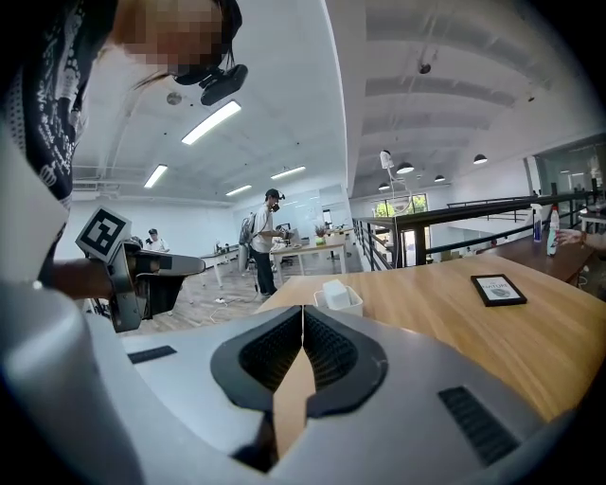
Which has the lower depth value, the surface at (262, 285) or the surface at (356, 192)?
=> the surface at (262, 285)
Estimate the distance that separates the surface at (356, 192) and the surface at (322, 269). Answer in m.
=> 4.04 metres
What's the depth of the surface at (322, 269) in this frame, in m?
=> 3.23 metres
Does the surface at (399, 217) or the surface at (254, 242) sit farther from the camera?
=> the surface at (254, 242)
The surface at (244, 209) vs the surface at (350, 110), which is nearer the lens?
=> the surface at (350, 110)
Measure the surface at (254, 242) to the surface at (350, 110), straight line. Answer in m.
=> 1.94 metres
